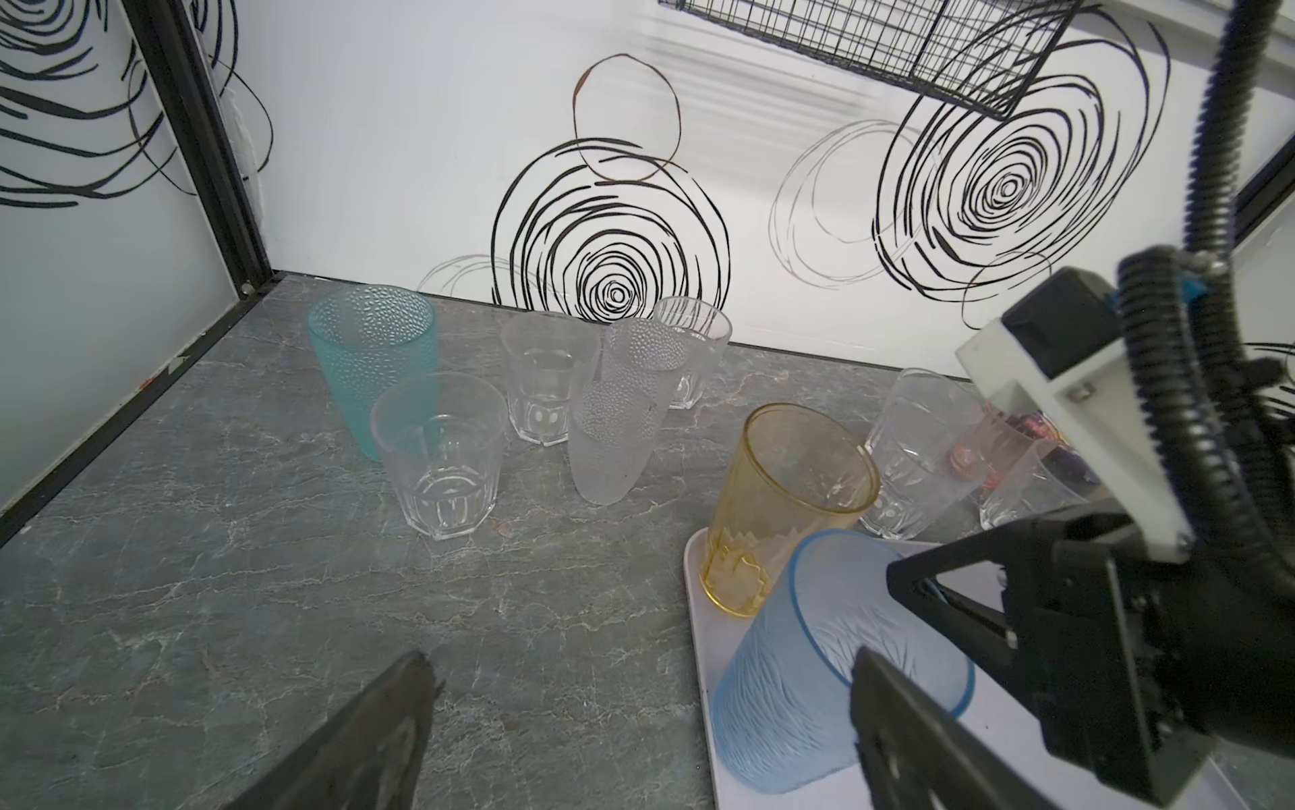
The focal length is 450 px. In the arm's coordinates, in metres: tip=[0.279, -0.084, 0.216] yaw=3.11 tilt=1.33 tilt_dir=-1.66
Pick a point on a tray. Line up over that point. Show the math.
Tray: pixel (1009, 740)
Spot straight below the gripper: below the picture
Gap right in the picture ≈ 0.314 m
Gap up in the picture ≈ 0.059 m
Picture right, in the arm's axes = (cos(yaw), sin(yaw)) = (cos(3.11), sin(3.11)) = (-1.000, 0.032)
Picture up, in the arm's axes = (-sin(yaw), cos(yaw)) = (-0.032, -1.000)
Move = gap right · picture right + gap up · picture up = 0.314 · (-1.000, 0.032) + 0.059 · (-0.032, -1.000) = (-0.316, -0.049) m
Target = tip + move = (0.279, -0.084) + (-0.316, -0.049) = (-0.037, -0.133) m
Length of the move = √((-0.316)² + (-0.049)²) = 0.320 m
Lined up before the move (within 0.02 m)? 0.320 ≥ 0.02, so no
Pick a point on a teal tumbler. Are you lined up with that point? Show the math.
Teal tumbler: pixel (371, 325)
Spot straight below the gripper: below the picture
Gap right in the picture ≈ -0.177 m
Gap up in the picture ≈ 0.261 m
Picture right, in the arm's axes = (cos(yaw), sin(yaw)) = (cos(3.11), sin(3.11)) = (-1.000, 0.032)
Picture up, in the arm's axes = (-sin(yaw), cos(yaw)) = (-0.032, -1.000)
Move = gap right · picture right + gap up · picture up = -0.177 · (-1.000, 0.032) + 0.261 · (-0.032, -1.000) = (0.169, -0.267) m
Target = tip + move = (0.279, -0.084) + (0.169, -0.267) = (0.448, -0.351) m
Length of the move = √(0.169² + (-0.267)²) = 0.316 m
Lined up (within 0.02 m)? 0.316 ≥ 0.02, so no
